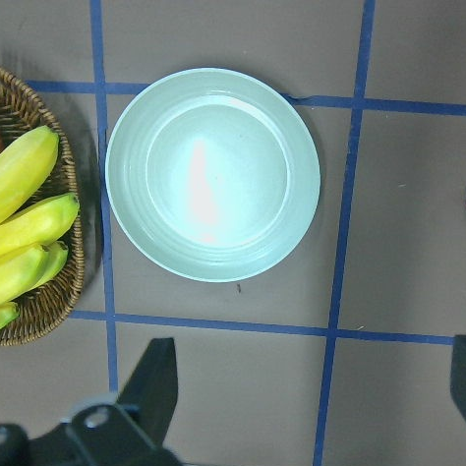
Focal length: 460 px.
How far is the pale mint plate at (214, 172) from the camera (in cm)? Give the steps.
Actual size ≈ 19.6 cm
Edges: (105, 175), (319, 175)
Apparent size = 319 − 105 = 214 px
Distance = focal length × actual size ÷ apparent size = 460 × 19.6 ÷ 214 = 42.1 cm
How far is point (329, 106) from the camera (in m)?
0.423
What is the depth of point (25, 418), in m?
0.543
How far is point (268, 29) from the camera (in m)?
0.405
